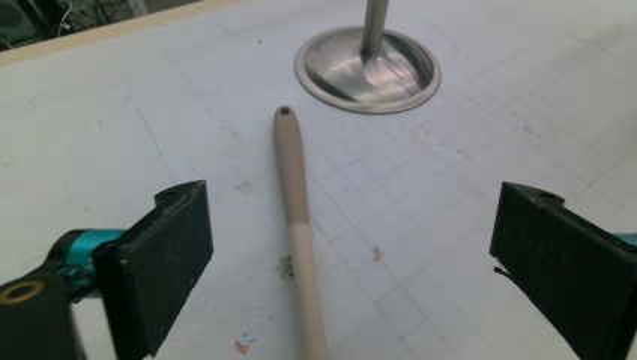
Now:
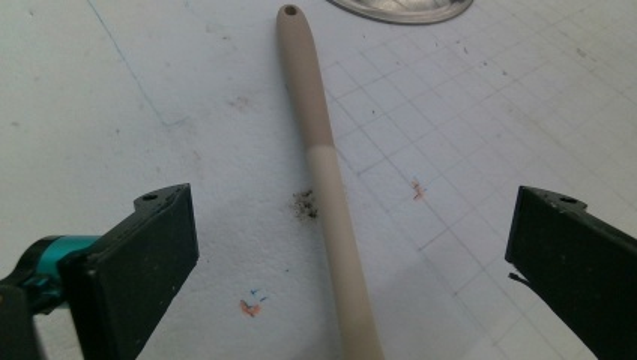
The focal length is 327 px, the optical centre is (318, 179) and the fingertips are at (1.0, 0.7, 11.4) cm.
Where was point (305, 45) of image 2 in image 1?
[294, 140]
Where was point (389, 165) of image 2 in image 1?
[356, 234]
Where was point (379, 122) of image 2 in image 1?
[350, 198]
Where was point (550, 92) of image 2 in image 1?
[497, 166]
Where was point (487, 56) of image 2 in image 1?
[445, 137]
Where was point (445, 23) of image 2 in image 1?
[411, 110]
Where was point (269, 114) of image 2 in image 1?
[265, 195]
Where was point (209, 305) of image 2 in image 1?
[213, 344]
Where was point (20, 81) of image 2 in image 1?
[90, 176]
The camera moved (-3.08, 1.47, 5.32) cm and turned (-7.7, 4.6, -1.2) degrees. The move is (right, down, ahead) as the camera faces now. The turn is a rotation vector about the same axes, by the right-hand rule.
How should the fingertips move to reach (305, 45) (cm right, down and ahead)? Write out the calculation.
Match in image 1: (294, 140)
Lens distortion: small
Without the rotation = (294, 140) rotated by (7.7, -4.6, 1.2) degrees = (268, 93)
Disparity in y = 93 - 45 = 48 px
Pixels from centre = 93 - 179 = -86 px
Depth = (focal length * move down - pixels from centre * move ahead) / disparity = (327 * 1.47 - (-86) * 5.32) / 48 = (480.69 - (-457.52)) / 48 = 938.21 / 48 = 19.5 cm
Right of the camera = (x - centre x) * depth / focal length = (305 - 318) * 19.5 / 327 = -0.8 cm
Down from the camera = (y - centre y) * depth / focal length = (45 - 179) * 19.5 / 327 = -8.0 cm
Offset = (right, down, depth) - fingertips = (-0.8, -8.0, 19.5) - (1.0, 0.7, 11.4) = (-1.8, -8.7, 8.1) cm
Between the fingers? no
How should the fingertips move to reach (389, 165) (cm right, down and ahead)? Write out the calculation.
Match in image 1: (356, 234)
Lens distortion: small
Without the rotation = (356, 234) rotated by (7.7, -4.6, 1.2) degrees = (329, 190)
Disparity in x = 329 - 389 = -60 px
Pixels from centre = 329 - 318 = 11 px
Depth = (focal length * move right - pixels from centre * move ahead) / disparity = (327 * (-3.08) - 11 * 5.32) / (-60) = (-1007.16 - 58.52) / (-60) = -1065.68 / (-60) = 17.8 cm
Right of the camera = (x - centre x) * depth / focal length = (389 - 318) * 17.8 / 327 = 3.9 cm
Down from the camera = (y - centre y) * depth / focal length = (165 - 179) * 17.8 / 327 = -0.8 cm
Offset = (right, down, depth) - fingertips = (3.9, -0.8, 17.8) - (1.0, 0.7, 11.4) = (2.9, -1.5, 6.4) cm
Between the fingers? no
